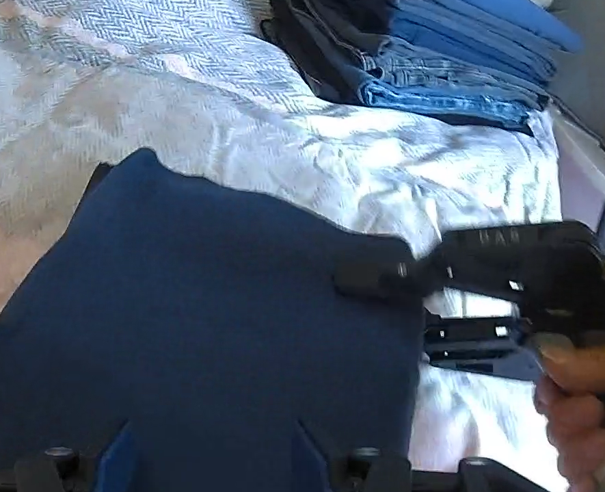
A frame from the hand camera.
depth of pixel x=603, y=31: 79.6cm
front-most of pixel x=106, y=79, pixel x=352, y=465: pixel x=352, y=465
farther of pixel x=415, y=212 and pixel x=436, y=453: pixel x=415, y=212
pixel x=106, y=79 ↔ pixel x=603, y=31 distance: 89.5cm
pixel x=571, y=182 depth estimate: 80.4cm
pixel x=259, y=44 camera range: 57.5cm
